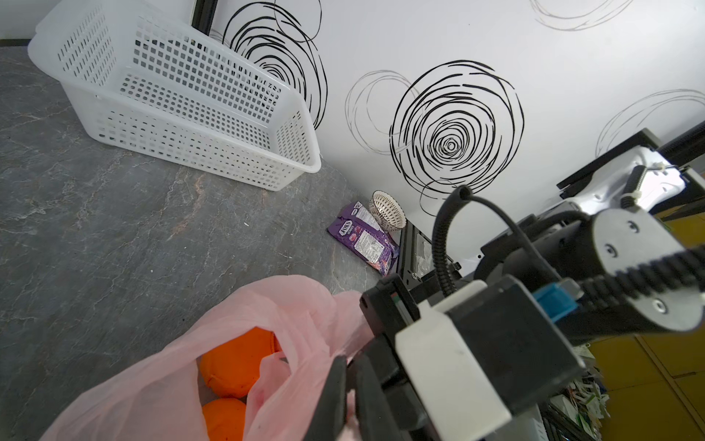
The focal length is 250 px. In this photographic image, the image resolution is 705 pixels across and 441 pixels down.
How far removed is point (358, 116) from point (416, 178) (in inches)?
9.13

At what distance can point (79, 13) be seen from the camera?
12.35 inches

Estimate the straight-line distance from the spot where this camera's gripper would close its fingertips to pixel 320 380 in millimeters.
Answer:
83

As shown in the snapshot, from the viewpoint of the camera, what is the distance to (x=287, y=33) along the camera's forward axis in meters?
0.608

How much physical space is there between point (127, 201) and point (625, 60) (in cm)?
90.4

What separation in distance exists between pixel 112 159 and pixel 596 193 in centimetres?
59.7

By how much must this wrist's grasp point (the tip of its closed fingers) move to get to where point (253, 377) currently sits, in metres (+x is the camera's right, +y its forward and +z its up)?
(-0.097, 0.152, -0.095)

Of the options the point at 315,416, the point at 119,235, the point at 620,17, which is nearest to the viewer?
the point at 315,416

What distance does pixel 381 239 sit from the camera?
56.3cm

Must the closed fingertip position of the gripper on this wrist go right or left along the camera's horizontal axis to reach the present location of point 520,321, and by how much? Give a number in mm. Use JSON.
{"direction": "right", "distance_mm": 52}

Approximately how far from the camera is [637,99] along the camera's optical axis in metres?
0.520

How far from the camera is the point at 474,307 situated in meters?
0.079

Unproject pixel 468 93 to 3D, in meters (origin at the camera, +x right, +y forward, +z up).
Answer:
(0.279, 0.582, 0.287)

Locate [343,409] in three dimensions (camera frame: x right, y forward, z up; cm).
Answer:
(-0.2, 6.9, -4.9)

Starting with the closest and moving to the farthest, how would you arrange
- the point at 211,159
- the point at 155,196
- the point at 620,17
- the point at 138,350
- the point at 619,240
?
the point at 619,240, the point at 138,350, the point at 155,196, the point at 211,159, the point at 620,17

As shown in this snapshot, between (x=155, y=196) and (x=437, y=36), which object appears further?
(x=437, y=36)

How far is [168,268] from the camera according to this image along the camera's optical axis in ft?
1.005

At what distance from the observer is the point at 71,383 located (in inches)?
8.38

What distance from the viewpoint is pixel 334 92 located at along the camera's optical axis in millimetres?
650

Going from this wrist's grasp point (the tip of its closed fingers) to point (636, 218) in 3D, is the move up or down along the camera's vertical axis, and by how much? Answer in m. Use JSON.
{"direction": "up", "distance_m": 0.053}

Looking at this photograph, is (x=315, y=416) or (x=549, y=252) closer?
(x=315, y=416)

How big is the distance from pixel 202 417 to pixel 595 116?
84.6 cm

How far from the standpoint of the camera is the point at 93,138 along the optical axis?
0.331 metres

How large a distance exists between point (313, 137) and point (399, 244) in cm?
34.8

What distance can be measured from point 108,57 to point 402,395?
58.1cm

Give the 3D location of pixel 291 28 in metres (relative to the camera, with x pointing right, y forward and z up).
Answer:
(-0.142, 0.599, 0.443)

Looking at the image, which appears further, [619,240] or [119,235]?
[119,235]
